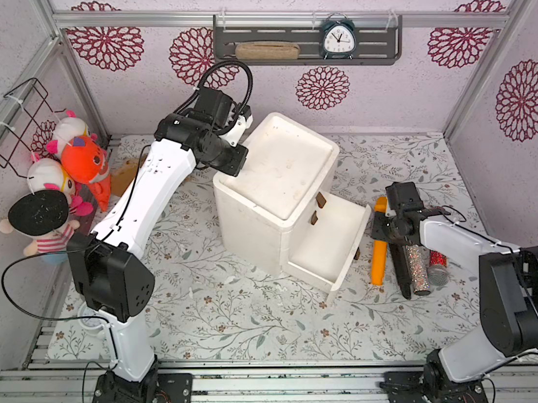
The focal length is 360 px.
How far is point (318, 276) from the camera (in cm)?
84.4
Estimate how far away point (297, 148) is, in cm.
89.4
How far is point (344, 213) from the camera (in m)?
0.971
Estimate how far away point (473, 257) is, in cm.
54.2
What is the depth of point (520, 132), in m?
0.951
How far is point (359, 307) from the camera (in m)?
0.873
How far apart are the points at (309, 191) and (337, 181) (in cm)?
36.1
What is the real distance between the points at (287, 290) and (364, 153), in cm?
53.8
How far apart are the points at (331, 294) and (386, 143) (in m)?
0.600
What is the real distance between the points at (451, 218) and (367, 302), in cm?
33.8
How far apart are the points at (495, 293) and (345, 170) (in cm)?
69.1
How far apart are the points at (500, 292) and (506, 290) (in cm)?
0.7
